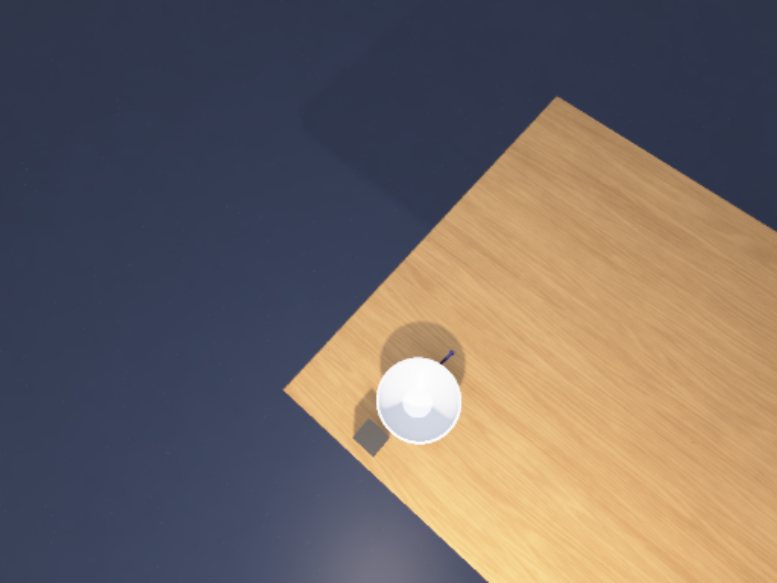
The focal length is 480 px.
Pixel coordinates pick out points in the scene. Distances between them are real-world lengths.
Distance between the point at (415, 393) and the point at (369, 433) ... 93 mm
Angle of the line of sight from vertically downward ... 20°
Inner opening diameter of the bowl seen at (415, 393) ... 115 mm
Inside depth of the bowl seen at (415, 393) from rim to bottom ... 35 mm
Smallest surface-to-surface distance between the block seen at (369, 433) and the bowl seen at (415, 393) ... 7 mm
